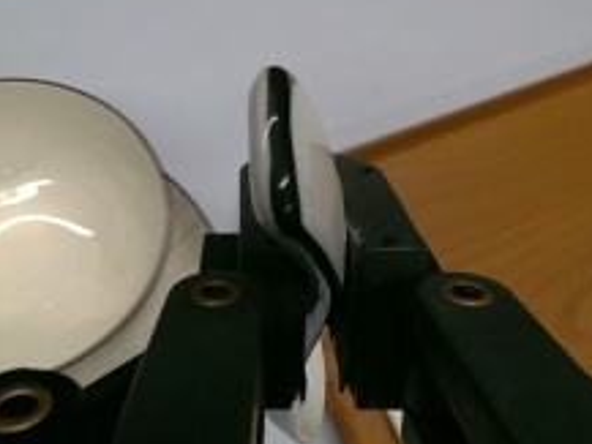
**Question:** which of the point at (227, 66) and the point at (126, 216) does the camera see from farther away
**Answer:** point at (227, 66)

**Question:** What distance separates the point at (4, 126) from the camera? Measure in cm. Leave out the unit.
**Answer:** 22.7

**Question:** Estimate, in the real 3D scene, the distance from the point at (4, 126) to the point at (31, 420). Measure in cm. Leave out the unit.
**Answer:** 19.8

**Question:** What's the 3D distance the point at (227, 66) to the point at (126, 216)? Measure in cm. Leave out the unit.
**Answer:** 11.9

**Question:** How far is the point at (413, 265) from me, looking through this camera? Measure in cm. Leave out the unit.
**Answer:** 8.4

